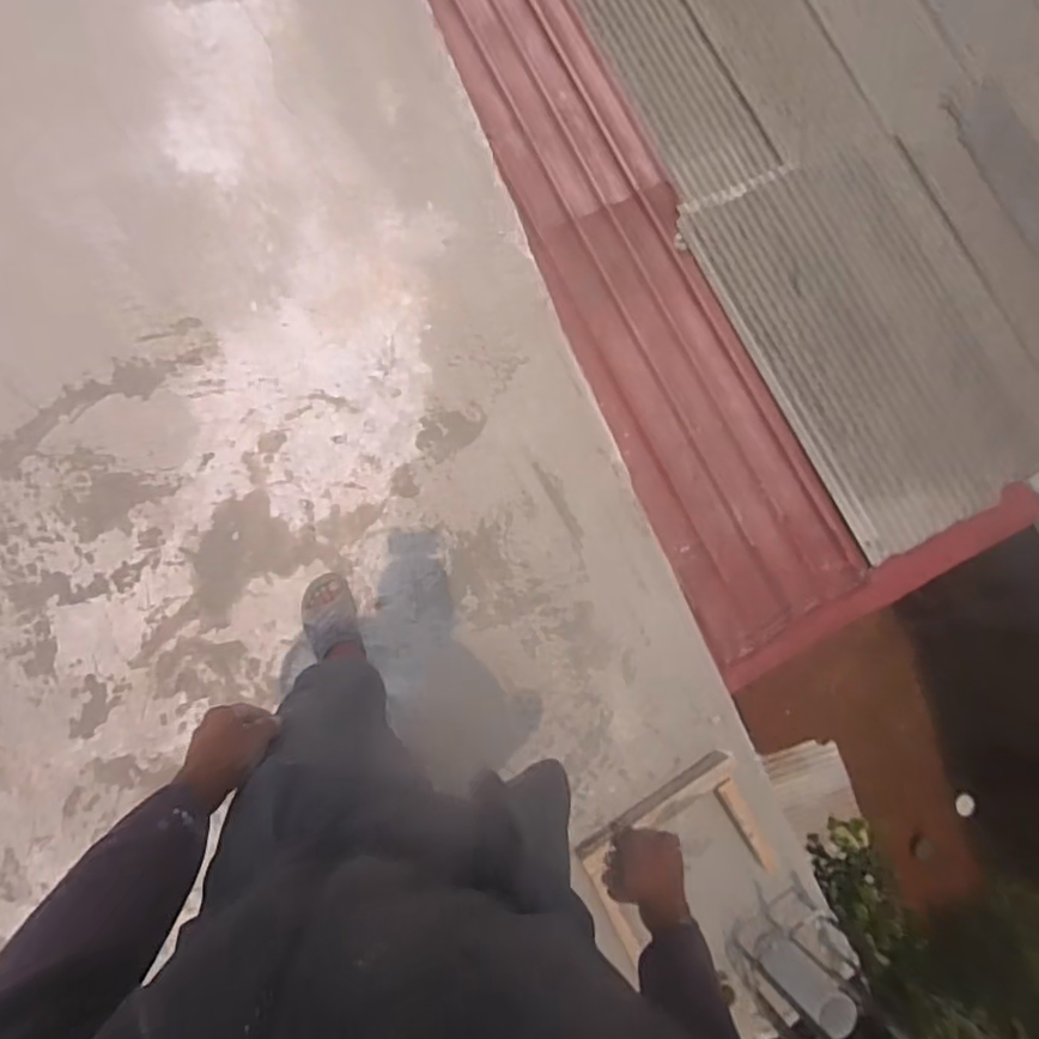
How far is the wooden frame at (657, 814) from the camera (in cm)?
150.3
